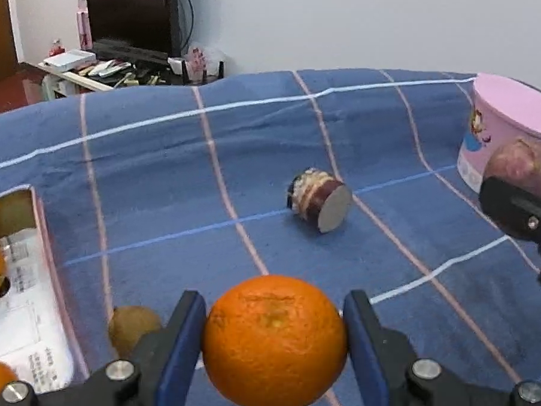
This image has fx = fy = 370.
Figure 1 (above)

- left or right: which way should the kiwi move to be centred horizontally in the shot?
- Right.
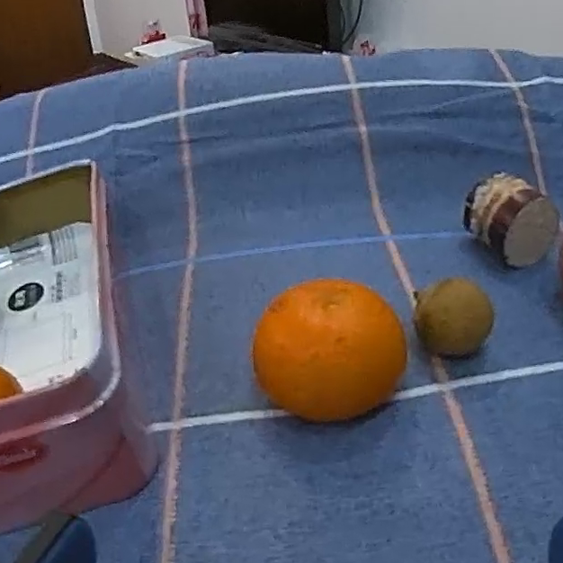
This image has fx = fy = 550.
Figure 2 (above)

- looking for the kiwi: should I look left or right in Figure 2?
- Right.
